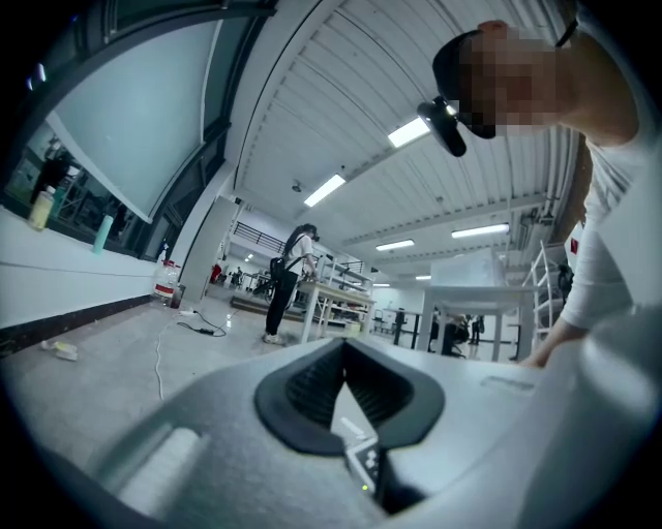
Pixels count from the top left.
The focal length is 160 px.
I need the actual distance from the spot at (448, 347) to the spot at (242, 160), not the on-screen one. Round it. -> 4.6 meters
Depth check: which is nearer the camera, the spot at (242, 160) or the spot at (355, 248)? -> the spot at (242, 160)
When you look at this photo, can you tell me which of the two, the spot at (448, 347) or the spot at (294, 167), is positioned farther away from the camera that took it? -> the spot at (294, 167)
I need to know if the spot at (295, 152) is closer than 4 meters to the camera. (yes/no) -> yes
How far would I have to move to get from the spot at (294, 167) to the spot at (295, 152) in a straight line? Round it. -> 0.3 meters
The spot at (479, 242) further away than the spot at (447, 205)? (yes/no) -> yes
